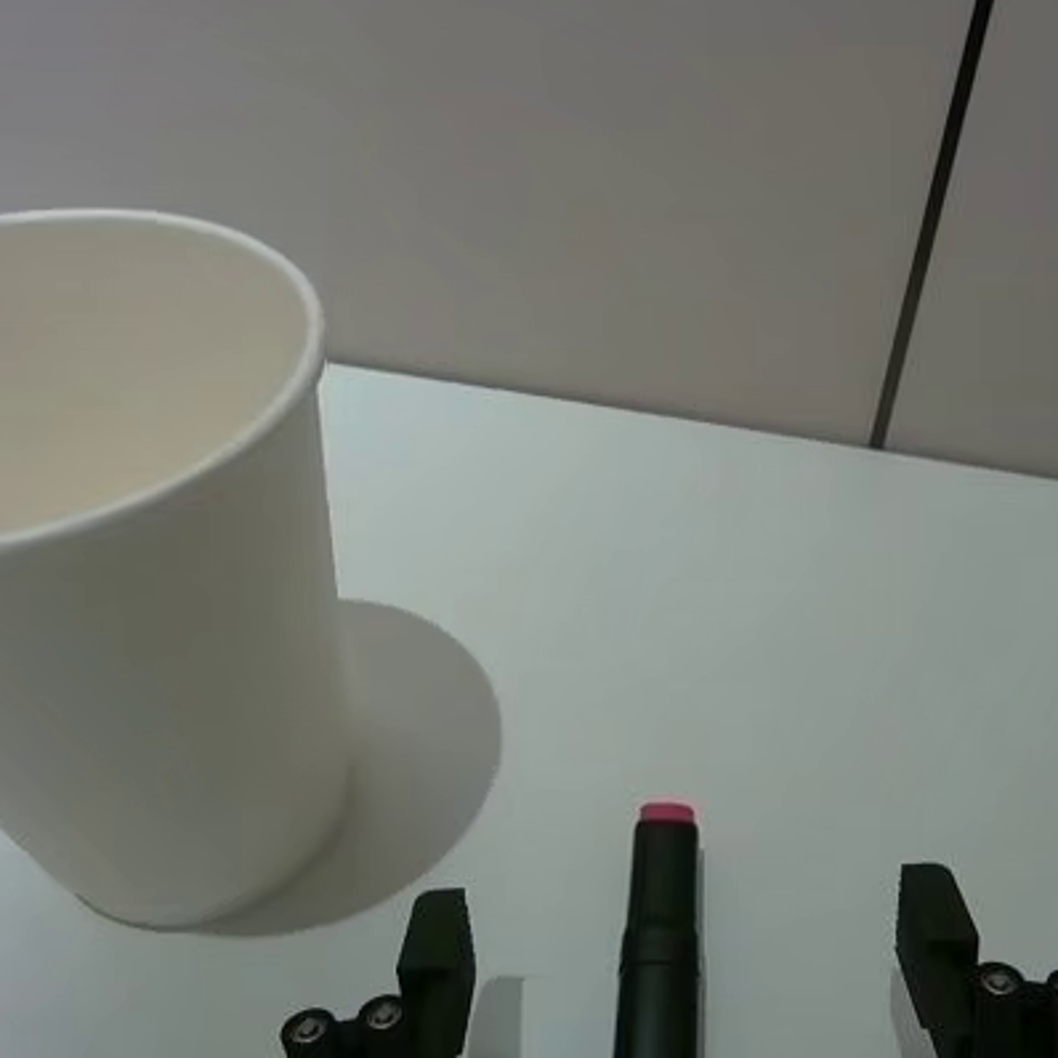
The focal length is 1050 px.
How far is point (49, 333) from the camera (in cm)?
19.5
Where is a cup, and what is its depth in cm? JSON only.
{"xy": [112, 575], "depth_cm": 15.0}
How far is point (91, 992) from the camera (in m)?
0.216
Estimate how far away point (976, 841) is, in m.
0.247
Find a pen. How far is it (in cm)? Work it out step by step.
Pixel: (665, 905)
Edges: (621, 968), (701, 970)
Size in the image = √((701 − 621)² + (970 − 968)²) = 80 px
True size ≈ 1.5 cm
Distance = focal length × true size / size in the image = 1050 × 1.5 / 80 = 19.7 cm
